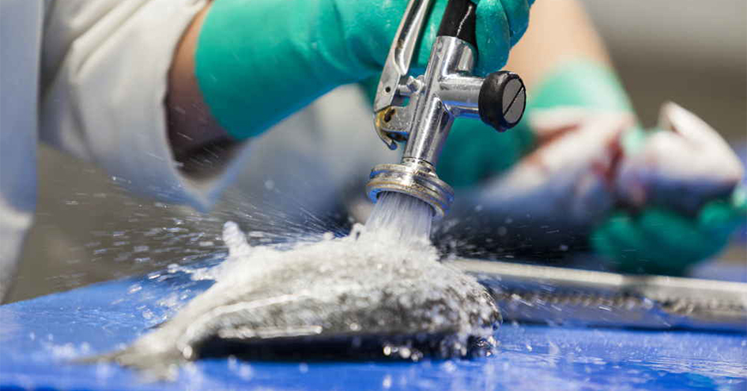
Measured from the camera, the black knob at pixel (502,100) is 61cm away.
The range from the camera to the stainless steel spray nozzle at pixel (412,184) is 61cm.
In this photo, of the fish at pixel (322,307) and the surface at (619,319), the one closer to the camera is the fish at pixel (322,307).
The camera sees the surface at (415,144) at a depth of 63cm.
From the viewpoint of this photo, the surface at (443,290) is 58cm away.
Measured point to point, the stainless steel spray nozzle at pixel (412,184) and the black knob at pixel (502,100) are 7cm apart.
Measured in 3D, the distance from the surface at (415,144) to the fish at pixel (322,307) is 13cm.
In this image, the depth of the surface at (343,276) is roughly 57cm.
